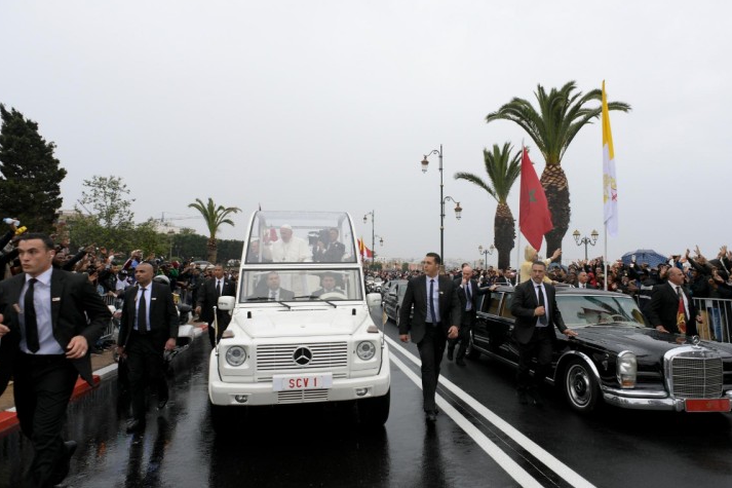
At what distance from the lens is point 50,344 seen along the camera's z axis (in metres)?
3.87

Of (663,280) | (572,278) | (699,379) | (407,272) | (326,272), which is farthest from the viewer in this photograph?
(407,272)

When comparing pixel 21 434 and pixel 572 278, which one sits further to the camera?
pixel 572 278

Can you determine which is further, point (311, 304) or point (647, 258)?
point (647, 258)

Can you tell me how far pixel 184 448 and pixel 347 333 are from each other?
203cm

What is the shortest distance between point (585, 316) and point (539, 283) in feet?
2.87

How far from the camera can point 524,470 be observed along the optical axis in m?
4.43

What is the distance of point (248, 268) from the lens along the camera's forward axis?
6720 mm

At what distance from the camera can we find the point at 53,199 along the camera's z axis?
5381 cm

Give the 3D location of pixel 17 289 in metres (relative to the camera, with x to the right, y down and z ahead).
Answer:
(-2.64, 0.34, 3.92)

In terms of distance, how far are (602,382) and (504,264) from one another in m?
23.6

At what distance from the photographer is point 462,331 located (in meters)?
9.90

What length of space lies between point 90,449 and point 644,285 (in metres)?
13.0

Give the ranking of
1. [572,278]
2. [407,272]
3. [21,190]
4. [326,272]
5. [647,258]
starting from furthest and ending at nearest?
1. [407,272]
2. [21,190]
3. [647,258]
4. [572,278]
5. [326,272]

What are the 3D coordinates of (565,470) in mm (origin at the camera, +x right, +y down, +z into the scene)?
(1778, 2015, 4424)

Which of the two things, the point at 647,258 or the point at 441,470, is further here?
the point at 647,258

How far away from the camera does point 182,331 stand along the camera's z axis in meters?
8.01

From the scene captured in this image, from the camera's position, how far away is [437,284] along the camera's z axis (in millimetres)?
6548

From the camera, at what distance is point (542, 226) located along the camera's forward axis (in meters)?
12.5

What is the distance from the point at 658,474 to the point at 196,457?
4.26 meters

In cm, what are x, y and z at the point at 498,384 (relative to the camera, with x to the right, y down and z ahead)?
(213, 226, 802)

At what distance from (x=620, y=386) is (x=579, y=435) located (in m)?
0.74

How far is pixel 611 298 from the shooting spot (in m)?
7.59
